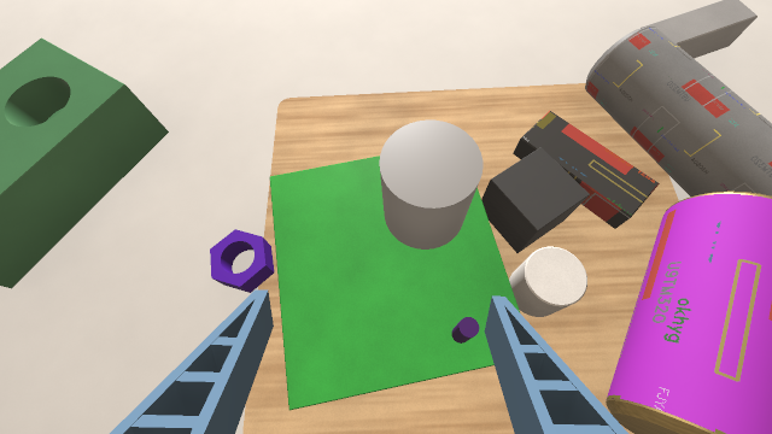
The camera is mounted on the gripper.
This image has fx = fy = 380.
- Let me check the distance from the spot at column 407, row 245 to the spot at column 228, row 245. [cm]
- About 10.8 centimeters
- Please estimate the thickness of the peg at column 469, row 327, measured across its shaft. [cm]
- About 1.0 centimeters
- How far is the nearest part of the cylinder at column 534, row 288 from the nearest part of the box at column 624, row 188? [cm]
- About 5.2 centimeters
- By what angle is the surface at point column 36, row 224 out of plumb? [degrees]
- About 0°
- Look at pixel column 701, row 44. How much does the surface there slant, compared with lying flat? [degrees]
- About 90°
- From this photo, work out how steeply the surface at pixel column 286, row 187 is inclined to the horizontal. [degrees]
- About 0°
